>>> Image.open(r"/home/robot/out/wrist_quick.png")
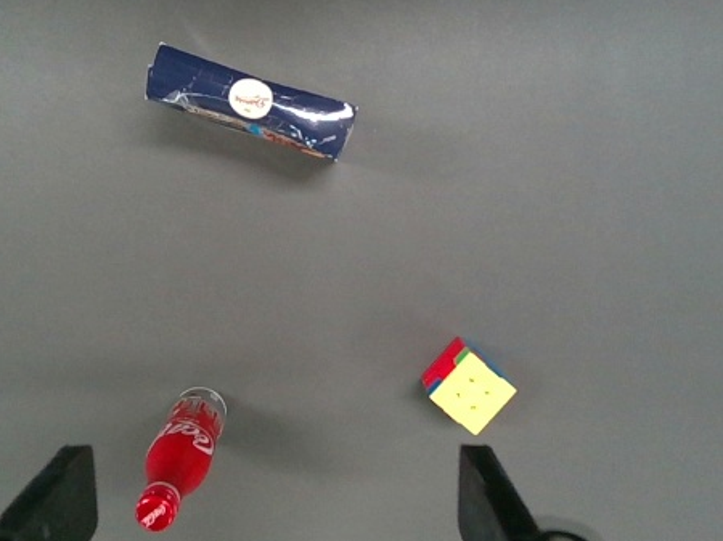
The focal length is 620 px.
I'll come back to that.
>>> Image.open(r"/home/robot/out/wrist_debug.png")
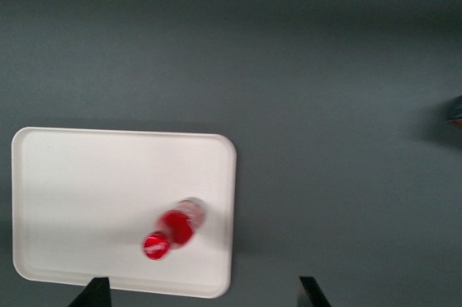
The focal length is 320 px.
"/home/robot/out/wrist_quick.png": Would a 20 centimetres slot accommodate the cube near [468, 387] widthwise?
Yes

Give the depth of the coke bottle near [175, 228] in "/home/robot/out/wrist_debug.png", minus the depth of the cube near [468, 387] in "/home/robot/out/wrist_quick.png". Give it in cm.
-18 centimetres

